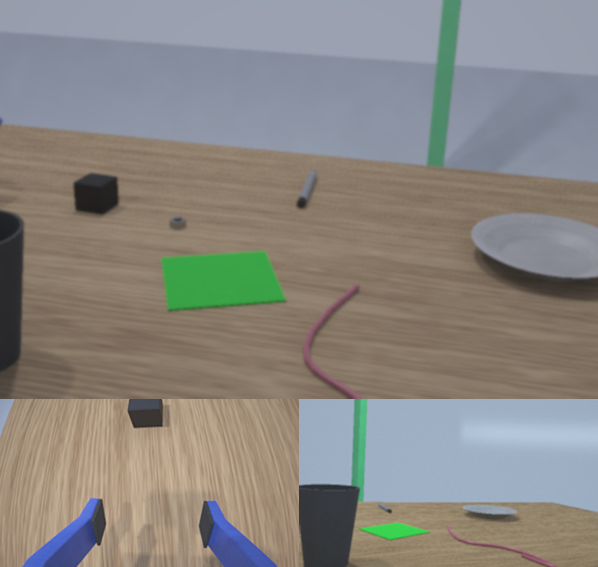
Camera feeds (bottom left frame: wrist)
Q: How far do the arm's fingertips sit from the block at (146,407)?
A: 131 mm
